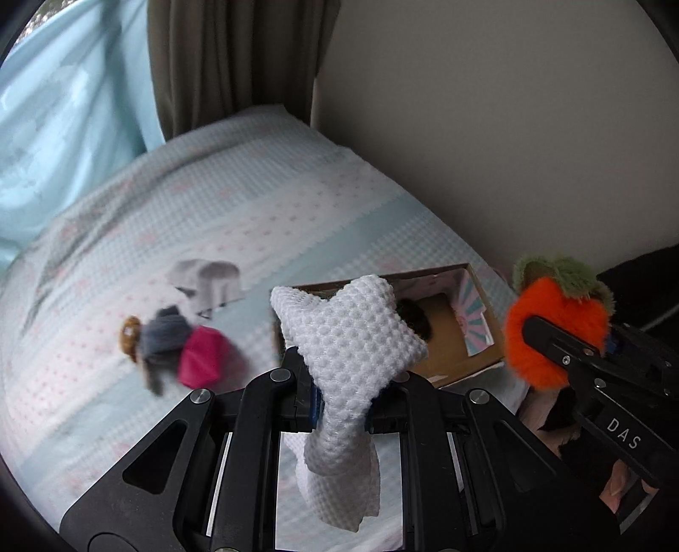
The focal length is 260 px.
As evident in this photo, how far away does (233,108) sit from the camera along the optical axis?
74.1 cm

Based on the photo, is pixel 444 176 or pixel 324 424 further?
pixel 444 176

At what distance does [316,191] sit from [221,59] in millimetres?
544

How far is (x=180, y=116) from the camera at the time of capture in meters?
0.600

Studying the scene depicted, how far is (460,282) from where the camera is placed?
0.418 metres

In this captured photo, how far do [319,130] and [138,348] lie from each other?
926 millimetres

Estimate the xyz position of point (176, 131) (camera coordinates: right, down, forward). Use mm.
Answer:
(-516, -412, 629)

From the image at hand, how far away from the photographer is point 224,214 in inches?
20.28

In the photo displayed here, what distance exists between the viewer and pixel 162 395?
1.031ft

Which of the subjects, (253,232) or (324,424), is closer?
(324,424)

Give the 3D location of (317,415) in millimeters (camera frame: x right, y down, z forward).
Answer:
(-7, 46, 69)

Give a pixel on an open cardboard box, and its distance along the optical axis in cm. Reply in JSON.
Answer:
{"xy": [449, 344], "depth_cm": 42.3}

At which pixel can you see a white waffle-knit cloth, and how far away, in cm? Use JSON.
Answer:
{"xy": [352, 339], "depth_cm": 8.3}

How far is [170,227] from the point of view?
0.477 metres

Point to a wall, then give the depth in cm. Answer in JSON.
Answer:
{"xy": [509, 127], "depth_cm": 45.5}

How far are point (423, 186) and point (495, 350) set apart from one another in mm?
544

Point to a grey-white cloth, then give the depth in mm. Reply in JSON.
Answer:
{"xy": [210, 282], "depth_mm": 427}

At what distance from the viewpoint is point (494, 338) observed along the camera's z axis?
1.115ft

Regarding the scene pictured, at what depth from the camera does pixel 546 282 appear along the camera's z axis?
0.359 feet

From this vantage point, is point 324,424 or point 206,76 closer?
point 324,424

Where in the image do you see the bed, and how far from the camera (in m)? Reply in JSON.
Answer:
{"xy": [296, 199], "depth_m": 0.565}

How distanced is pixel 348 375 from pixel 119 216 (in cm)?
66.7

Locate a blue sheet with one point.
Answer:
[63,106]
